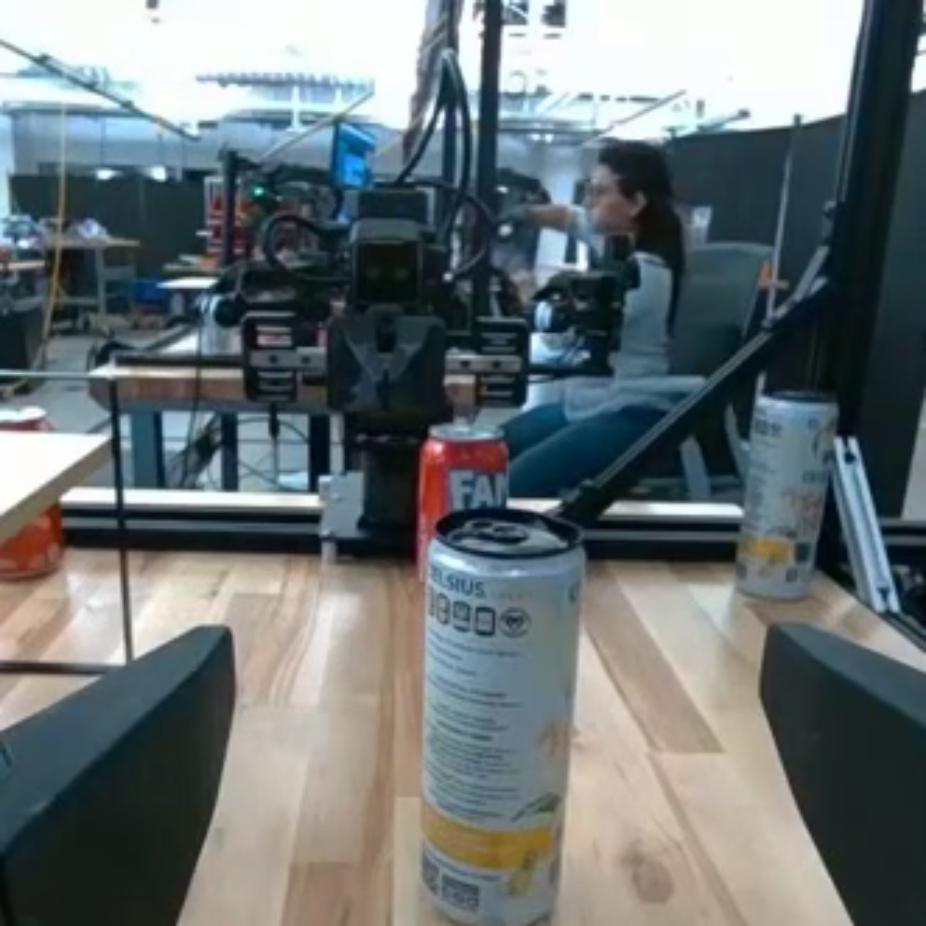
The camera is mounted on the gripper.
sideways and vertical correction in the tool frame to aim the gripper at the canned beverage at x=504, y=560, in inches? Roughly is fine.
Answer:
1 inch to the right, 3 inches down
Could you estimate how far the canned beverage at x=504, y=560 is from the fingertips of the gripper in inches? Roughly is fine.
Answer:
about 8 inches
